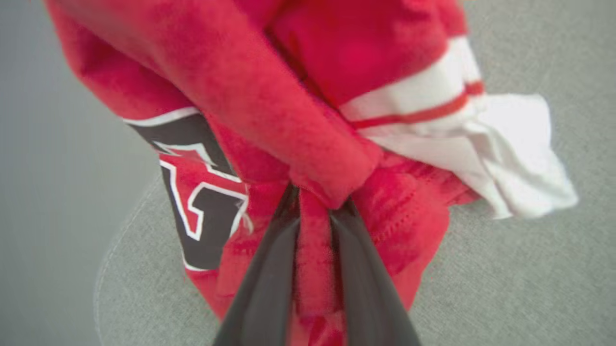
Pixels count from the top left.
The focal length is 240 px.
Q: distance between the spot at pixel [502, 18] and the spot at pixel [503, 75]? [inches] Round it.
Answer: 2
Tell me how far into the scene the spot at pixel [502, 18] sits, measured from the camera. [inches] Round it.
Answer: 7
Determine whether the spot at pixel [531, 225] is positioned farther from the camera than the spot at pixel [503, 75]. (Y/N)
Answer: N
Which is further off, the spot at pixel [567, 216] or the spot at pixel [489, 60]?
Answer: spot at pixel [489, 60]
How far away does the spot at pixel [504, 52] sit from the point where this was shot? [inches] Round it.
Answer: 6
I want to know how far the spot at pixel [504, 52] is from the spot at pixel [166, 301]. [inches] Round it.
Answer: 11
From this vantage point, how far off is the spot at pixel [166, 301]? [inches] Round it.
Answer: 6
